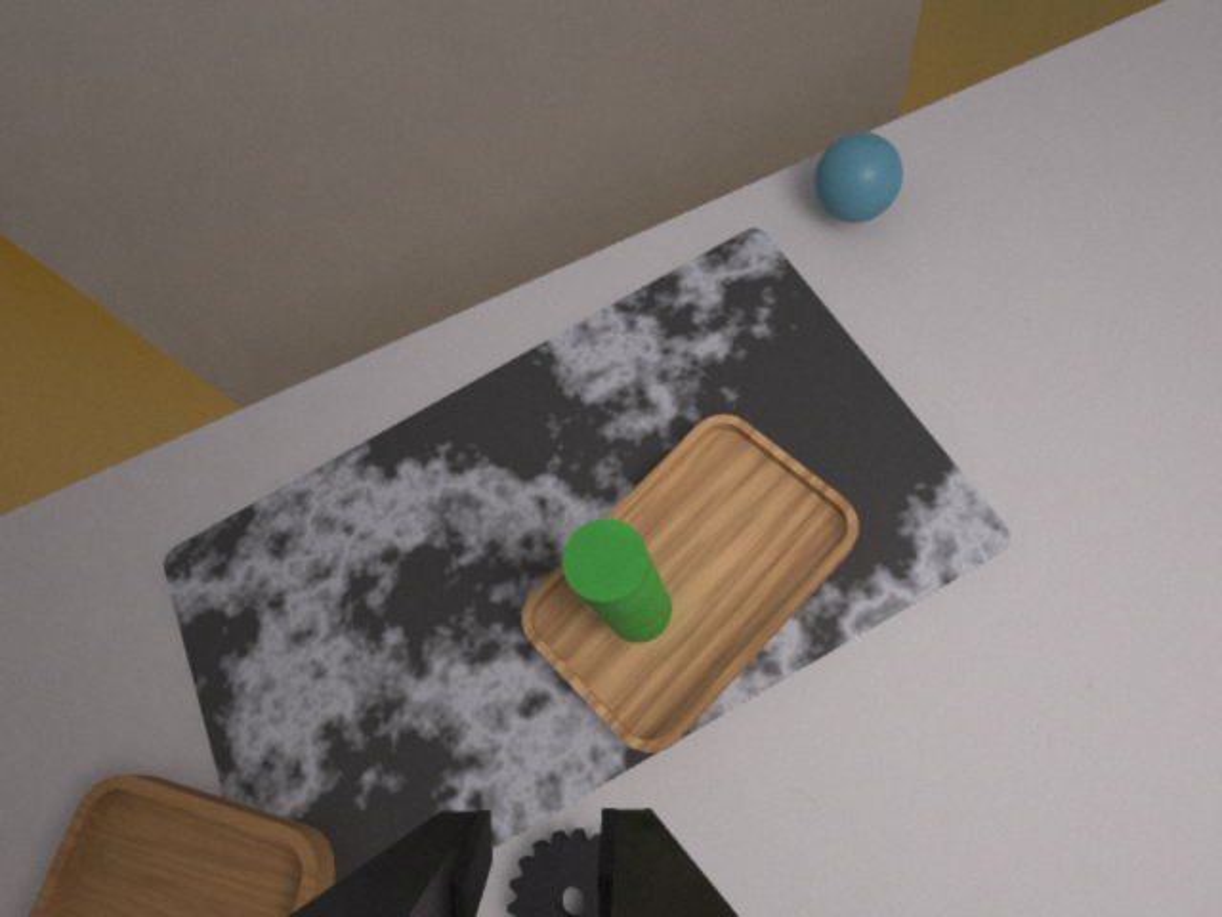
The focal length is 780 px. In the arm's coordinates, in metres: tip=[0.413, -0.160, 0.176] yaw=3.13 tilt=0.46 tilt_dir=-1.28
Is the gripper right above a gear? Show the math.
Gear: at (556, 875)
Spot straight below the gripper: (698, 799)
Offset right in the image ~ -0.056 m
Offset up in the image ~ -0.027 m
Image right, in the arm's axes = (cos(yaw), sin(yaw)) = (cos(3.13), sin(3.13)) = (-1.000, 0.012)
Image up, in the arm's axes = (-sin(yaw), cos(yaw)) = (-0.012, -1.000)
Move = offset right * image right + offset up * image up = -0.056 * (-1.000, 0.012) + (-0.027) * (-0.012, -1.000) = (0.056, 0.026) m
Goal = tip + move = (0.413, -0.160) + (0.056, 0.026) = (0.469, -0.134) m
Distance to move = sqrt(0.056**2 + 0.026**2) = 0.062 m
Lined up (within 0.02 m)? 0.062 >= 0.02, so no
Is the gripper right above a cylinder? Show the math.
Cylinder: at (617, 579)
Spot straight below the gripper: (698, 799)
Offset right in the image ~ -0.017 m
Offset up in the image ~ 0.069 m
Image right, in the arm's axes = (cos(yaw), sin(yaw)) = (cos(3.13), sin(3.13)) = (-1.000, 0.012)
Image up, in the arm's axes = (-sin(yaw), cos(yaw)) = (-0.012, -1.000)
Move = offset right * image right + offset up * image up = -0.017 * (-1.000, 0.012) + 0.069 * (-0.012, -1.000) = (0.016, -0.069) m
Goal = tip + move = (0.413, -0.160) + (0.016, -0.069) = (0.429, -0.229) m
Distance to move = sqrt(0.016**2 + (-0.069)**2) = 0.071 m
Lined up (within 0.02 m)? 0.071 >= 0.02, so no
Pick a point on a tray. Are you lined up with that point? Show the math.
Tray: at (716, 570)
Spot straight below the gripper: (698, 799)
Offset right in the image ~ 0.014 m
Offset up in the image ~ 0.092 m
Image right, in the arm's axes = (cos(yaw), sin(yaw)) = (cos(3.13), sin(3.13)) = (-1.000, 0.012)
Image up, in the arm's axes = (-sin(yaw), cos(yaw)) = (-0.012, -1.000)
Move = offset right * image right + offset up * image up = 0.014 * (-1.000, 0.012) + 0.092 * (-0.012, -1.000) = (-0.015, -0.092) m
Goal = tip + move = (0.413, -0.160) + (-0.015, -0.092) = (0.398, -0.252) m
Distance to move = sqrt((-0.015)**2 + (-0.092)**2) = 0.093 m
Lined up (within 0.02 m)? 0.093 >= 0.02, so no
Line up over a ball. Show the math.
Ball: at (858, 176)
Spot straight below the gripper: (698, 799)
Offset right in the image ~ 0.095 m
Offset up in the image ~ 0.270 m
Image right, in the arm's axes = (cos(yaw), sin(yaw)) = (cos(3.13), sin(3.13)) = (-1.000, 0.012)
Image up, in the arm's axes = (-sin(yaw), cos(yaw)) = (-0.012, -1.000)
Move = offset right * image right + offset up * image up = 0.095 * (-1.000, 0.012) + 0.270 * (-0.012, -1.000) = (-0.098, -0.269) m
Goal = tip + move = (0.413, -0.160) + (-0.098, -0.269) = (0.315, -0.429) m
Distance to move = sqrt((-0.098)**2 + (-0.269)**2) = 0.286 m
Lined up before the move (within 0.02 m)? 0.286 >= 0.02, so no
